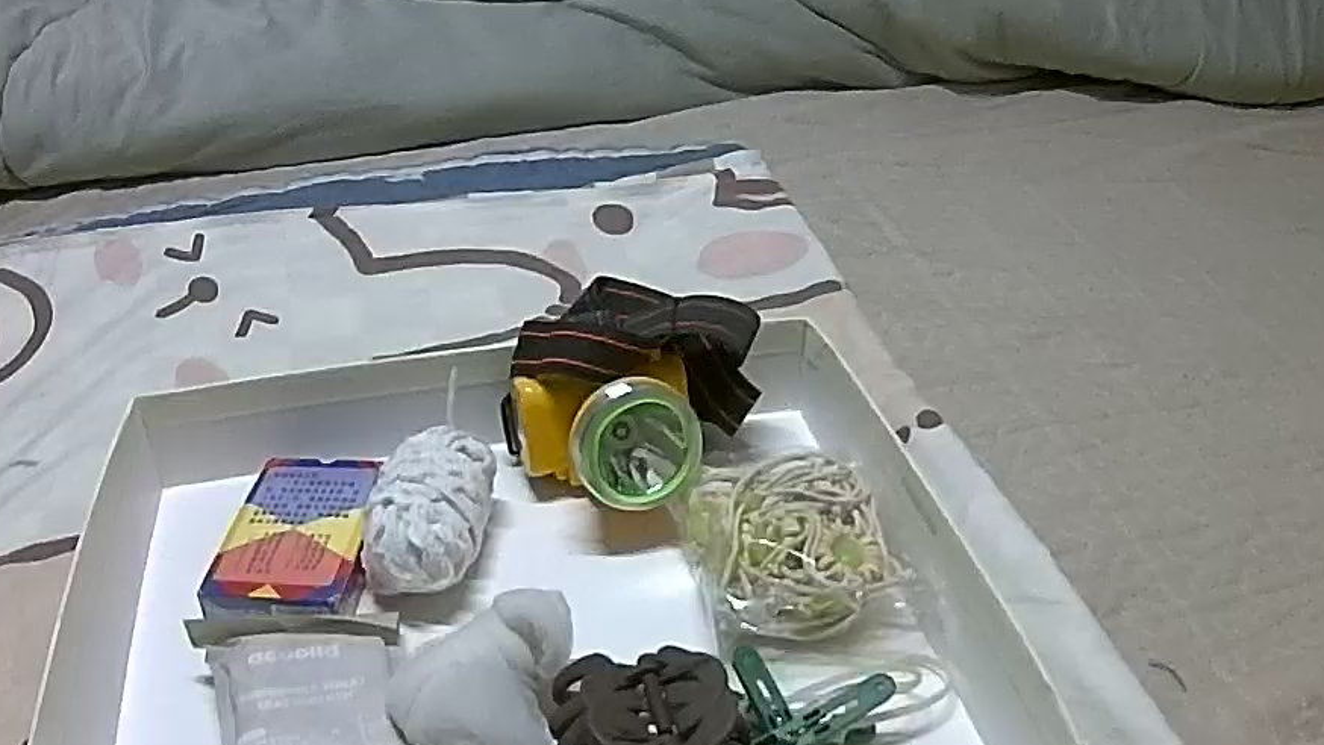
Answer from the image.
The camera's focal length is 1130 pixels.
> If you rotated the image a half turn, which side of the yellow headlamp would the card pack be on, right or left? Return JSON.
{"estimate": "right"}
> Which way does the card pack slide in the picture if it's pulled away from the yellow headlamp, right or left? Return JSON.
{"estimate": "left"}
> Which side border of the image, left or right, has more space between it and the shallow white box located at (82, 612)? Return JSON.
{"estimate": "right"}
